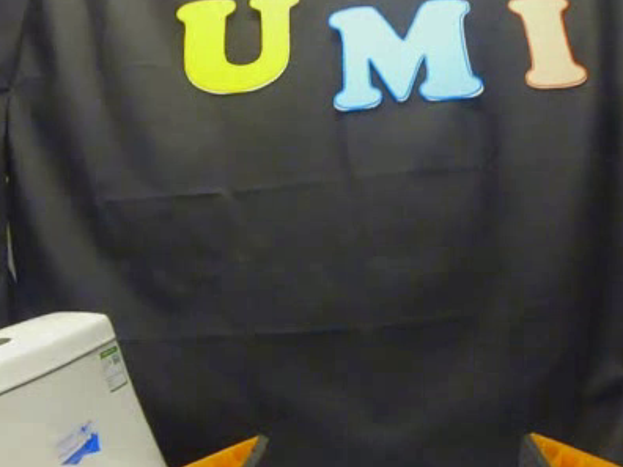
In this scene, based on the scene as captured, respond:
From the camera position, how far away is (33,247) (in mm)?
1199

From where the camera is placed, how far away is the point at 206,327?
120.4 cm

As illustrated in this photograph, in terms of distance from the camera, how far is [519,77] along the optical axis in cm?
110.4

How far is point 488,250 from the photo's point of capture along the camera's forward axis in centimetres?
111.1

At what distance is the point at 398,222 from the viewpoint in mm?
1136

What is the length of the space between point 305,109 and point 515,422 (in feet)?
3.302

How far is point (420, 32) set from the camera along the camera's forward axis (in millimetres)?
1154

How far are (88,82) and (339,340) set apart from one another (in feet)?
3.283

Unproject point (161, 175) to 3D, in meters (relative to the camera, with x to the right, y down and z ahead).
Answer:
(-0.375, -0.161, 1.232)

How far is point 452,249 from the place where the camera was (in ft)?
3.668

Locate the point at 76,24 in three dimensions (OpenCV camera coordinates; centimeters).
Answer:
(-70.8, -66.8, 126.3)

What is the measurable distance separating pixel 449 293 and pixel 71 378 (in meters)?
0.825

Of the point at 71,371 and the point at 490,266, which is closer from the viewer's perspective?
the point at 71,371

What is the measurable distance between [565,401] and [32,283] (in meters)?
1.396

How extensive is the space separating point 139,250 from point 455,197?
2.528 feet

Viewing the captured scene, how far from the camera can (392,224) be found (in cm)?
113.8

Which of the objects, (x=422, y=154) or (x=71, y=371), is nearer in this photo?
(x=71, y=371)

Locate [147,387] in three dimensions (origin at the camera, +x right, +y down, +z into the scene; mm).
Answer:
(-435, 443, 1224)

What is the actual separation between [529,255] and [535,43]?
0.602m

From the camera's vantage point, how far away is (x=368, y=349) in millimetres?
1147
